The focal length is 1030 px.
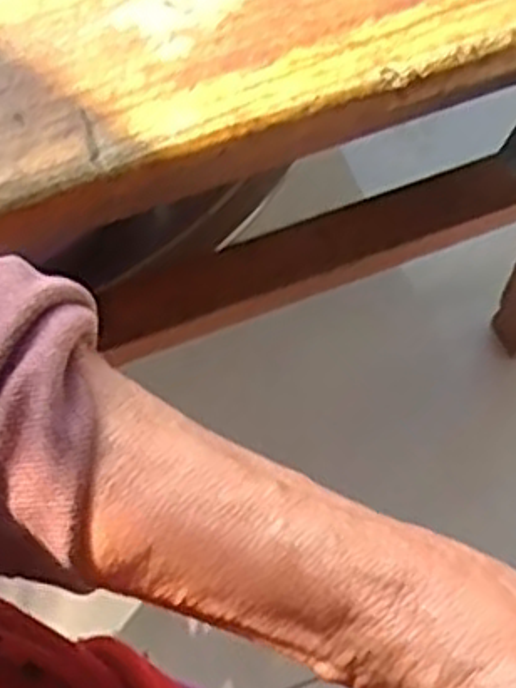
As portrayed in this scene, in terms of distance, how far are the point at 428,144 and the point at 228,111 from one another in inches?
15.32

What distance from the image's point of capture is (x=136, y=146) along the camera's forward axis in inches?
15.53

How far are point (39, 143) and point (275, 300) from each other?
0.699 ft

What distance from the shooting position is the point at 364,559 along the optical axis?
0.214m

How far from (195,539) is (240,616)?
0.065 feet

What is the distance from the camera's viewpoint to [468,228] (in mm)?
602

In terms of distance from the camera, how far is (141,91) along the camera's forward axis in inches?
15.97

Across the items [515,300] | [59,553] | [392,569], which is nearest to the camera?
[392,569]

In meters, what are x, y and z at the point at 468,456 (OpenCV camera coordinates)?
(0.180, 0.096, 0.885)

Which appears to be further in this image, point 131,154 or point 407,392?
point 407,392

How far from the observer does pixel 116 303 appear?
1.881 ft

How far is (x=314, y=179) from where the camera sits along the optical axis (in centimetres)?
75.0

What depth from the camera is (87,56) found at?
1.351 feet

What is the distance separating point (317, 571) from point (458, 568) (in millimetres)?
29

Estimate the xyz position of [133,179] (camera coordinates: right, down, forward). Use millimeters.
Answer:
(-48, -64, 396)

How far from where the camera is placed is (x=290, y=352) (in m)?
0.893

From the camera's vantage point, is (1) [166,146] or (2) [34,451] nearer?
(2) [34,451]

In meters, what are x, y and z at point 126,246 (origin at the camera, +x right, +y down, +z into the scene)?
(-0.092, -0.068, 0.717)

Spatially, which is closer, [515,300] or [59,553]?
[59,553]

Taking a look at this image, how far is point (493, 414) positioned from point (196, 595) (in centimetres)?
69.0

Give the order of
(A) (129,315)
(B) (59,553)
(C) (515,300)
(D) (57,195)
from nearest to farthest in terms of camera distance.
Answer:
(B) (59,553) < (D) (57,195) < (A) (129,315) < (C) (515,300)

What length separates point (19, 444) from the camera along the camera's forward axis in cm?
23.2

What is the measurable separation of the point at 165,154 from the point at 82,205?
0.037 meters
